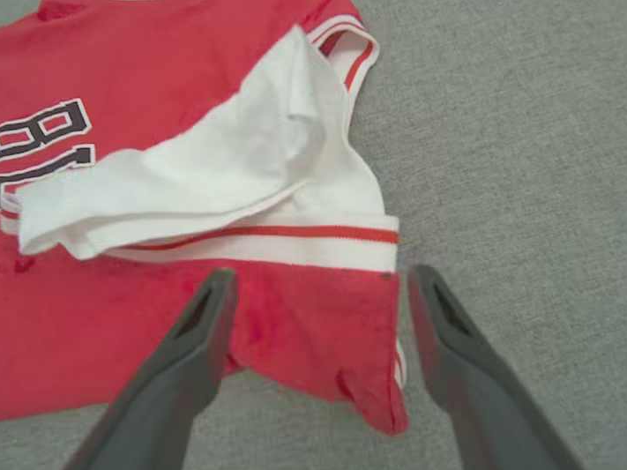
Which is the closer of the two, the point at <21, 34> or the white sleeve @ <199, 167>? white sleeve @ <199, 167>
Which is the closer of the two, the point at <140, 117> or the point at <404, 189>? point at <404, 189>
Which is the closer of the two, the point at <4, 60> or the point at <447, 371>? point at <447, 371>
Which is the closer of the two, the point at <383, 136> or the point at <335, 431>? point at <335, 431>
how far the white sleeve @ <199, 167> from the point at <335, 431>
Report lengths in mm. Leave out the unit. 104
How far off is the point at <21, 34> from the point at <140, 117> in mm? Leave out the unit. 112
